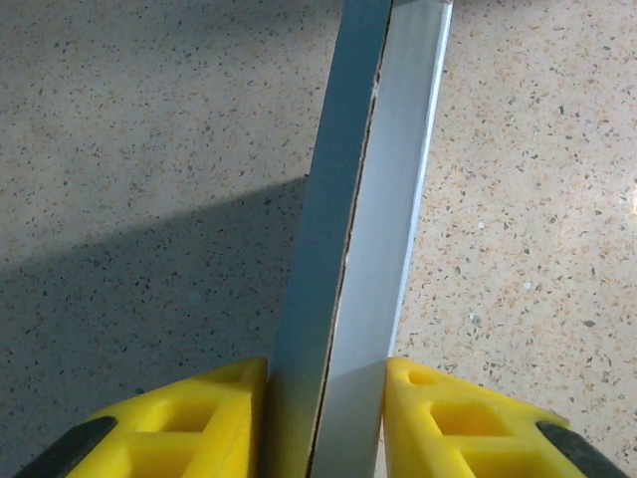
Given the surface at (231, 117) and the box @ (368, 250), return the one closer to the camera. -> It's the box @ (368, 250).
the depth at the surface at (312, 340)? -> 3.2 inches from the camera.
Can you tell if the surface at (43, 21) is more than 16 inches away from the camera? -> no
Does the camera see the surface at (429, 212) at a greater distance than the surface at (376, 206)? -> yes
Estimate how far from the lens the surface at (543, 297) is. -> 8.3 inches from the camera.
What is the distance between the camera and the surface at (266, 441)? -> Approximately 3.2 inches.
